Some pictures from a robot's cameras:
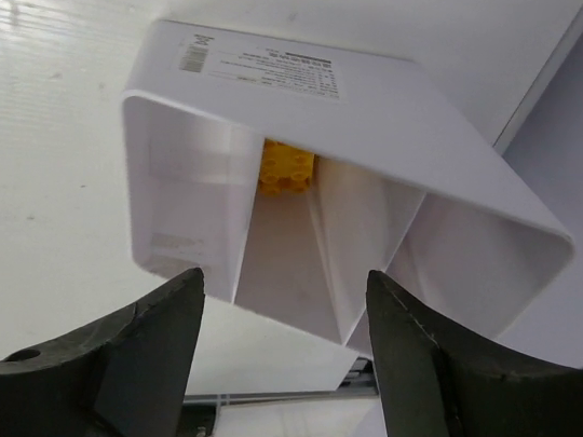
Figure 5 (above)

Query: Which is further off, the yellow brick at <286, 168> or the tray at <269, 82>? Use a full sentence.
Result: Given the yellow brick at <286, 168> and the tray at <269, 82>, the farther one from the lens is the yellow brick.
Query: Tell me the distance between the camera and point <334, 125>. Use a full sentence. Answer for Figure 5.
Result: From where the picture was taken, point <334, 125> is about 5.9in away.
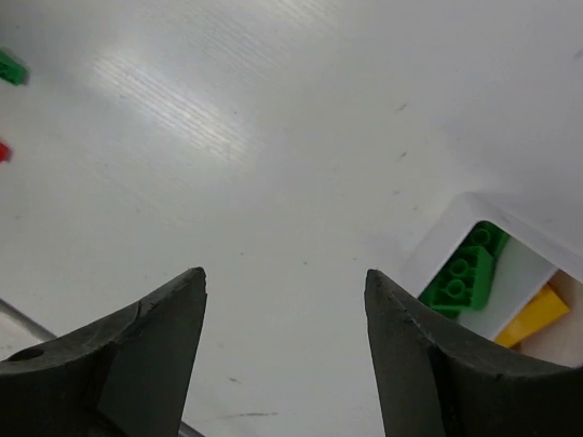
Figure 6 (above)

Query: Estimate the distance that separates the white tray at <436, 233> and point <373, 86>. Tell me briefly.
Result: Straight-line distance, the white tray at <436, 233> to point <373, 86>: 4.8in.
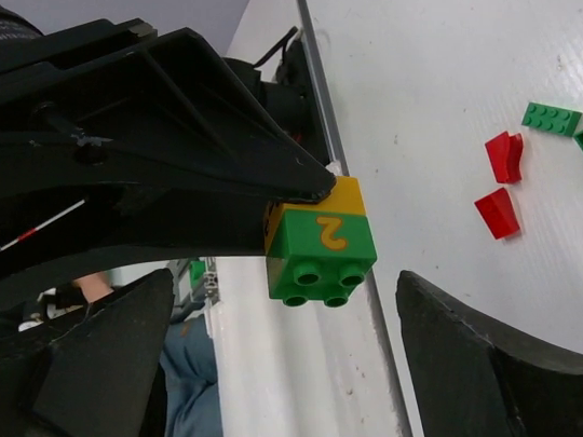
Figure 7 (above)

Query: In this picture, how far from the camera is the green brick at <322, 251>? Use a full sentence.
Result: The green brick at <322, 251> appears at a camera distance of 5.5in.
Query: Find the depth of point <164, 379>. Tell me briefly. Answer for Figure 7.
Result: Point <164, 379> is at a depth of 41.9in.
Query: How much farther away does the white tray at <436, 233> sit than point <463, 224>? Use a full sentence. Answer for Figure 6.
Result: Compared with point <463, 224>, the white tray at <436, 233> is farther from the lens by 1.9in.
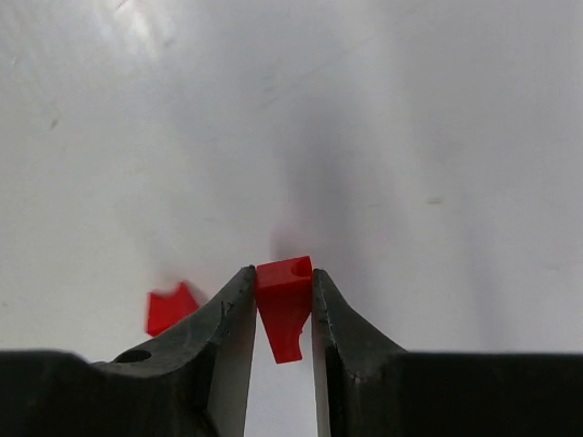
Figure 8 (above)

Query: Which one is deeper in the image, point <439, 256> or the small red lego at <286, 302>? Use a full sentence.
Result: Of the small red lego at <286, 302> and point <439, 256>, the camera is farther from point <439, 256>.
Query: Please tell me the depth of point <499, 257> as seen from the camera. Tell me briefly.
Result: The camera sees point <499, 257> at a depth of 7.3in.
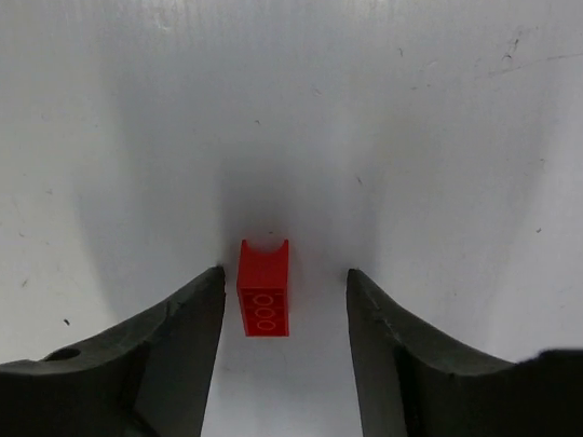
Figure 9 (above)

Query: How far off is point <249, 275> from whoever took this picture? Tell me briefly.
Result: The estimated depth of point <249, 275> from the camera is 5.2in.
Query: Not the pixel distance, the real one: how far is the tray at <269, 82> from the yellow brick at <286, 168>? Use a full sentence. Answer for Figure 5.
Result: The distance separating the tray at <269, 82> and the yellow brick at <286, 168> is roughly 2.8in.
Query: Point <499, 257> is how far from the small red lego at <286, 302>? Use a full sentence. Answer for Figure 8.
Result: Taking depth into account, the small red lego at <286, 302> and point <499, 257> are 4.1in apart.
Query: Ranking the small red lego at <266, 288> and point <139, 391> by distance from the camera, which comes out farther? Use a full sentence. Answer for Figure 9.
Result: Looking at the small red lego at <266, 288> and point <139, 391>, the one further back is the small red lego at <266, 288>.
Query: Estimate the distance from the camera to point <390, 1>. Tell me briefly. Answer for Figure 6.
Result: The range from the camera to point <390, 1> is 11.7in.
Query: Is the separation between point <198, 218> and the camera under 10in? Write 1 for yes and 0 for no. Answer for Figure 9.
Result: 1
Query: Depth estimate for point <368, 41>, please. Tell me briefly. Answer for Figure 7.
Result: The scene depth at point <368, 41> is 17.9in.
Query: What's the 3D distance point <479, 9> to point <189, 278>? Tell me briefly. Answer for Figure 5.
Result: Straight-line distance, point <479, 9> to point <189, 278>: 7.6in.
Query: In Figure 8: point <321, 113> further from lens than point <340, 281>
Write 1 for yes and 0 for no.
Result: 0
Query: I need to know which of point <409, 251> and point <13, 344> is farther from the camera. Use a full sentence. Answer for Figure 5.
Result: In terms of distance to the camera, between point <409, 251> and point <13, 344> the larger belongs to point <13, 344>.
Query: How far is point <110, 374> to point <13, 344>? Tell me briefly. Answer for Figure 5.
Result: distance from point <110, 374> to point <13, 344> is roughly 13.5in
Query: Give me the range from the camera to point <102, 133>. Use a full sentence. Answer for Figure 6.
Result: Relative to the camera, point <102, 133> sits at a depth of 14.9in.
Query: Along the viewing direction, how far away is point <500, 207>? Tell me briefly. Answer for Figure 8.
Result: Along the camera's viewing axis, point <500, 207> is 6.9in out.
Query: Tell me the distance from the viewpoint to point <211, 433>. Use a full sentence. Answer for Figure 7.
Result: Seen from the camera, point <211, 433> lies at a depth of 37.6in.
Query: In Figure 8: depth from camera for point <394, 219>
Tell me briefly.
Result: The camera sees point <394, 219> at a depth of 7.0in.
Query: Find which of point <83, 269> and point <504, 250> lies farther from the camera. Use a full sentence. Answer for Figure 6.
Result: Of point <83, 269> and point <504, 250>, the more distant from the viewpoint is point <83, 269>.
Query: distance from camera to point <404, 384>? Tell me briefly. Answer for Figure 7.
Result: The estimated depth of point <404, 384> from the camera is 15.7in.
